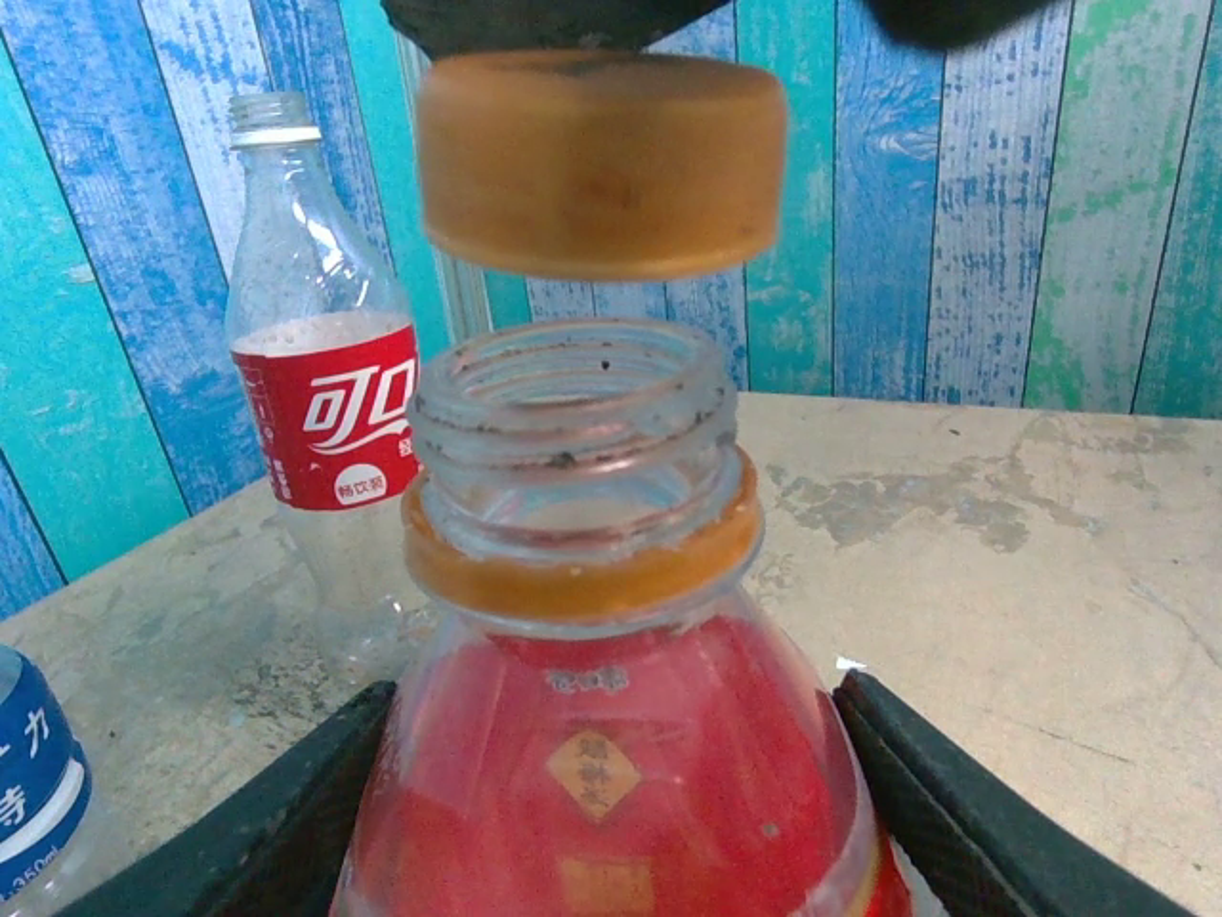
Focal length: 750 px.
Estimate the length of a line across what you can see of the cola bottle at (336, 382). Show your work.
Actual span ≈ 23.6 cm
Opposite edges: (251, 97), (412, 637)
Apparent span = sqrt((412 - 251)^2 + (637 - 97)^2) = 563 px
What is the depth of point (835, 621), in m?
0.369
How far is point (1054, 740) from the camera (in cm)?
29.0
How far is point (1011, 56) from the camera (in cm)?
54.4
